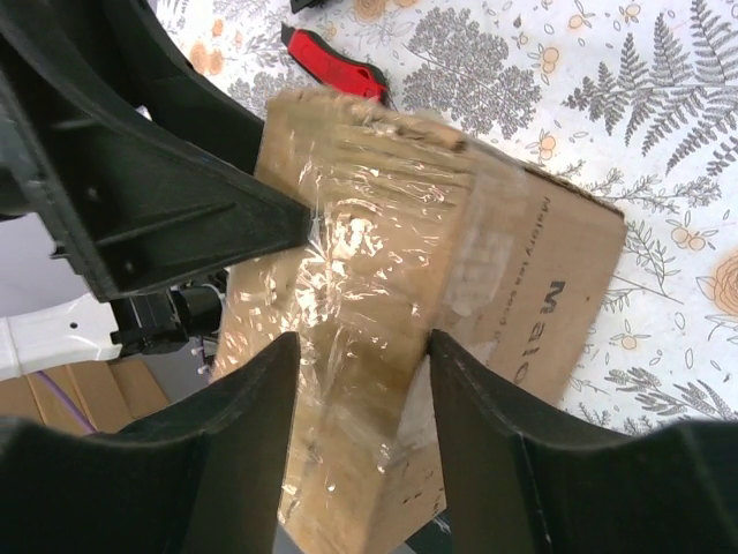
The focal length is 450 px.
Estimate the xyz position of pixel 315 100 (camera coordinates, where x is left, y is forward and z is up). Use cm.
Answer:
(1.9, 16.2, 6.5)

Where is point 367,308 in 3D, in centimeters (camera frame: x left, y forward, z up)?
(0.1, 14.9, -0.9)

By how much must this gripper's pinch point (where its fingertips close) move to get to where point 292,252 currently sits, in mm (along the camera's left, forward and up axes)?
(28, 26, 31)

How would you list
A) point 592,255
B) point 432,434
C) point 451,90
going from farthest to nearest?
point 451,90, point 592,255, point 432,434

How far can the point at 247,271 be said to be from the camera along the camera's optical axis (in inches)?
7.58

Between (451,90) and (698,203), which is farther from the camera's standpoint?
(451,90)

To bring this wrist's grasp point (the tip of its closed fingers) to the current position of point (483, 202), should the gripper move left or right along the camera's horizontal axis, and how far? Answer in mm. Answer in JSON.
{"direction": "right", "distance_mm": 36}

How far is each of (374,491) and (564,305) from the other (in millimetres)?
150

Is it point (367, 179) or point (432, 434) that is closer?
point (367, 179)

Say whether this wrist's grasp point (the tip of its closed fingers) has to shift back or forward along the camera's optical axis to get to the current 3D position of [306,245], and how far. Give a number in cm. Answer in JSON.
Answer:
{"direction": "forward", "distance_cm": 2.1}

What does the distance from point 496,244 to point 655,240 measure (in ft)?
0.651

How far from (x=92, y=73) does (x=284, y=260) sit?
3.41 inches

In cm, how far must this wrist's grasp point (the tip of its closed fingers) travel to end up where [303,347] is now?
2.9

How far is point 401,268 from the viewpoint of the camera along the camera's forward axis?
5.51 inches

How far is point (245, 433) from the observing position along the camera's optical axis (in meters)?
0.082

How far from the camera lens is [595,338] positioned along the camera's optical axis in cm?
32.0

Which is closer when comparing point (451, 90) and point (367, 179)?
point (367, 179)

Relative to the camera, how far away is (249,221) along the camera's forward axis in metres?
0.169

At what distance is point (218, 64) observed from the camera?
54.6cm

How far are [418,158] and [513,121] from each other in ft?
0.773

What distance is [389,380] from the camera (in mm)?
147

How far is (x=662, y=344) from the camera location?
0.966 ft

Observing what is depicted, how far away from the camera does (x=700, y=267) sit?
0.277 metres

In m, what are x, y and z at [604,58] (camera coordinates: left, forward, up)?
(-0.155, 0.295, 0.147)

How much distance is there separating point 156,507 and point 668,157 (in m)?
0.328

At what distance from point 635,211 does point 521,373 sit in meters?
0.148

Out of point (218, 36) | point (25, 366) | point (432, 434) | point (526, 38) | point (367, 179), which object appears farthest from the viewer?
point (218, 36)
